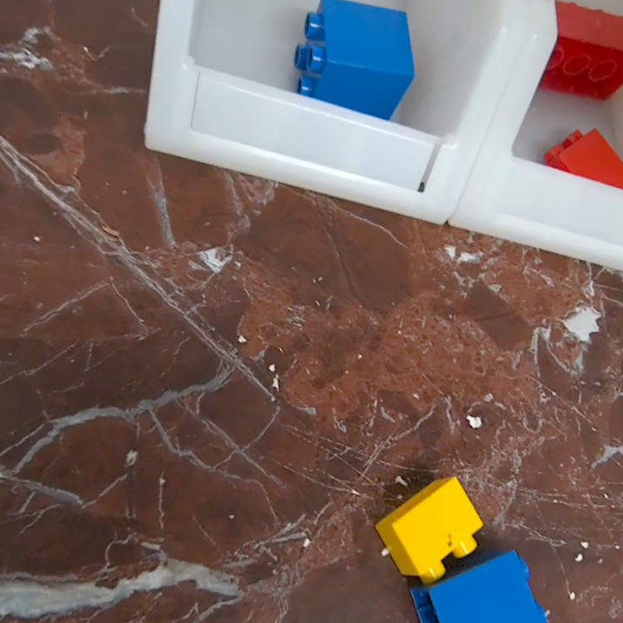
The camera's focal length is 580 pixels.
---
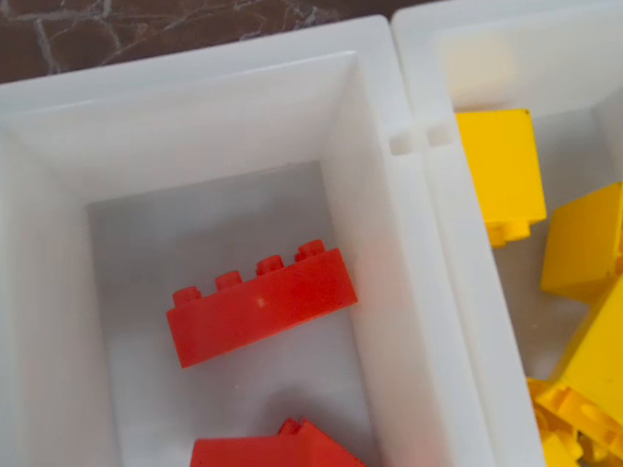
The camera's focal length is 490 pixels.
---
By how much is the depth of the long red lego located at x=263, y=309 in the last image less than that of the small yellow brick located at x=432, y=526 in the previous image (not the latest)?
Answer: 38 millimeters
